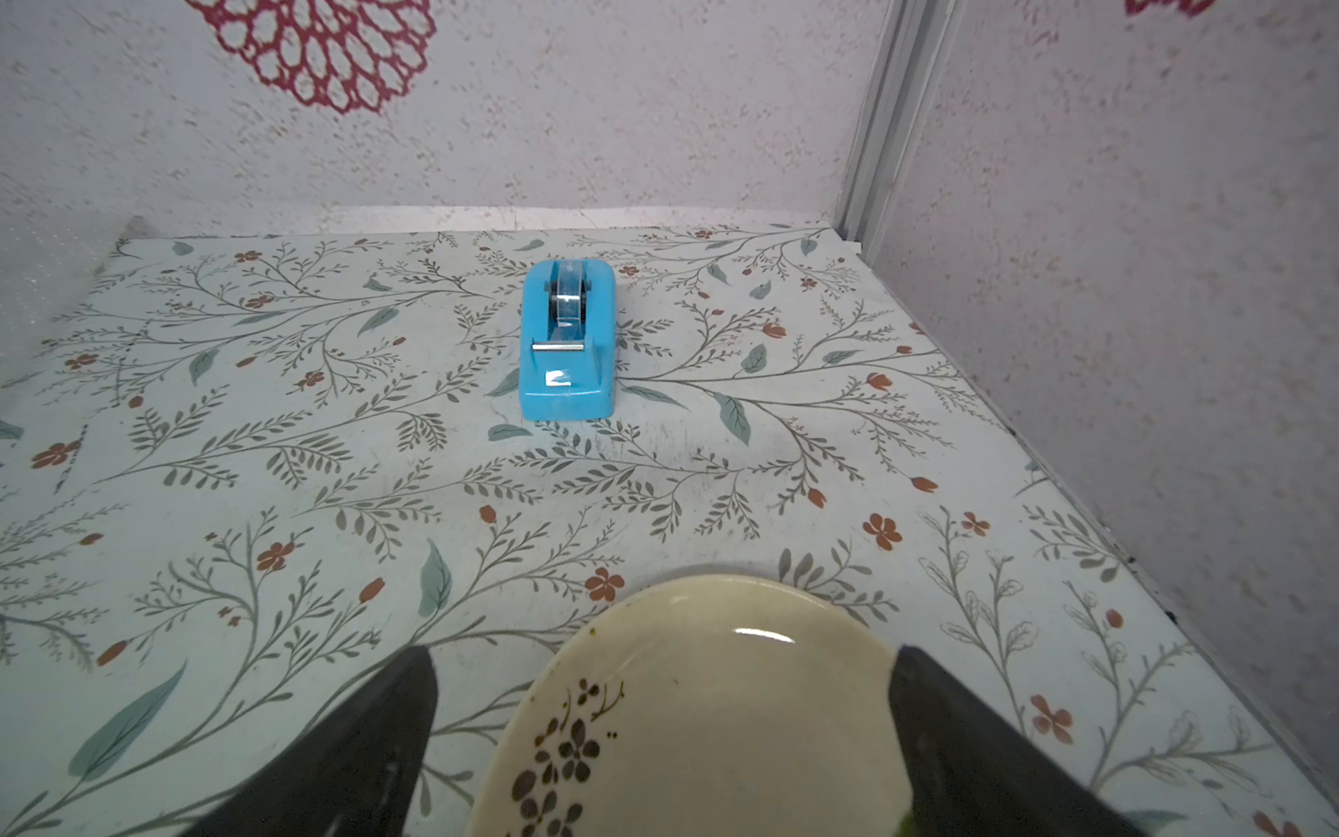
Taking the camera as the origin, where is the blue tape dispenser? Express it as x, y, z in inches along x right, y down, z forward.

(-1.9, -1.2, 9.3)

